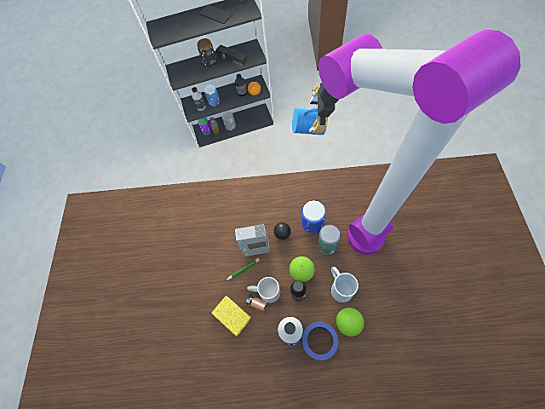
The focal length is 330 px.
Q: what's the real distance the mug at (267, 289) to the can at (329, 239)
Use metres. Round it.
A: About 0.26m.
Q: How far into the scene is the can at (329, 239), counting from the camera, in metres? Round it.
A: About 1.01m.
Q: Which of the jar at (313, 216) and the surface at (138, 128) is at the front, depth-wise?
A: The jar at (313, 216).
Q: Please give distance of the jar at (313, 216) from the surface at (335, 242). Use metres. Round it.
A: About 0.11m.
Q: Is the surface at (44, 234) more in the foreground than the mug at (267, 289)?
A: No.
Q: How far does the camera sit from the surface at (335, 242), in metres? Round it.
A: About 1.01m.
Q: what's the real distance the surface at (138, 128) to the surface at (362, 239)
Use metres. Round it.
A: About 1.90m.
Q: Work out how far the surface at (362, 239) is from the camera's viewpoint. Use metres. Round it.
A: About 1.02m.
